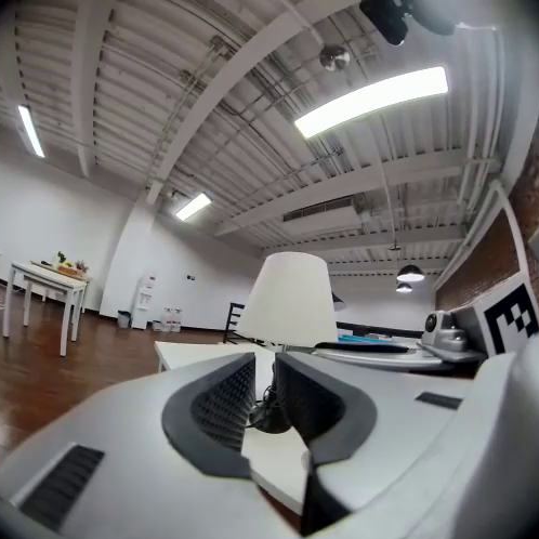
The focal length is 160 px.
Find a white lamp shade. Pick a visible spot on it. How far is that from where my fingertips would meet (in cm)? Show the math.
Where the fingertips would meet: pixel (271, 346), depth ≈ 11.0 cm
White lamp shade: pixel (288, 309), depth ≈ 25.2 cm
Ahead = object depth − fingertip depth = 25.2 − 11.0 = 14.2 cm
Right of the fingertips ≈ 3.6 cm
Down from the fingertips ≈ 0.6 cm
Straight-line distance = √(ahead² + right² + down²) = √(14.2² + 3.6² + 0.6²) = 14.7 cm
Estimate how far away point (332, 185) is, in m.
2.007
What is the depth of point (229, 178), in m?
2.448
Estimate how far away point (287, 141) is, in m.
1.646
